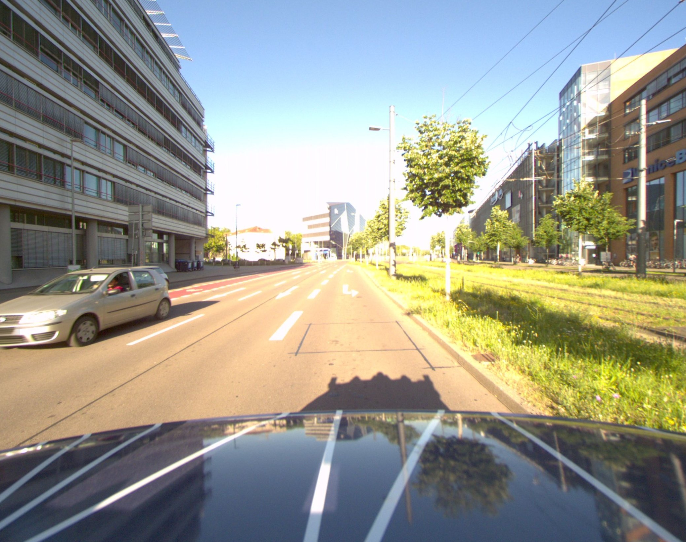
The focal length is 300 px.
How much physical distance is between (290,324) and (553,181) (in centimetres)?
6845

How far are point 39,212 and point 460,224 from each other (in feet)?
137

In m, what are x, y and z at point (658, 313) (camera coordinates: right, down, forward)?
(9.60, 1.27, 9.34)

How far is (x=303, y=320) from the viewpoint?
8069 mm

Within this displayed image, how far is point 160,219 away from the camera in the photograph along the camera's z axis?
28226mm

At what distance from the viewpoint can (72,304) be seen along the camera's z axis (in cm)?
575

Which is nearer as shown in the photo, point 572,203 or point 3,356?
point 3,356

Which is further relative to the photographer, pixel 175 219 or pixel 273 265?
pixel 273 265

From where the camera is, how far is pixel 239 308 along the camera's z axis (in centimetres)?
1034

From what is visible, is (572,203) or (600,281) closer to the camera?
(600,281)

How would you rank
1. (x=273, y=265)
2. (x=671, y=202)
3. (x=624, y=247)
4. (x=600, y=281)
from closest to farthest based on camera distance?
(x=600, y=281) < (x=671, y=202) < (x=624, y=247) < (x=273, y=265)

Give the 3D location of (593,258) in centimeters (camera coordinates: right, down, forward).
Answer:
(3940, -196, 4781)

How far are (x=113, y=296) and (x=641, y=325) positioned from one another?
12983mm

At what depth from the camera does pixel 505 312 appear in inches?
345

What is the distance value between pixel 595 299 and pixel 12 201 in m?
26.5

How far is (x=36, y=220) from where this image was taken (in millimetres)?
17021

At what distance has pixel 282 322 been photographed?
25.9ft

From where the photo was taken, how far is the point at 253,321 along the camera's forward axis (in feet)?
26.8

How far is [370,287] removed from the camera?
15974 millimetres

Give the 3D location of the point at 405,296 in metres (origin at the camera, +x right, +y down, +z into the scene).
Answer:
(2.23, 0.89, 10.91)

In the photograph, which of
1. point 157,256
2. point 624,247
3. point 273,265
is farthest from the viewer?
point 273,265

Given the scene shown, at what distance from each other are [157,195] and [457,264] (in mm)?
35365

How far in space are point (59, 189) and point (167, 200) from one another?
13.2m
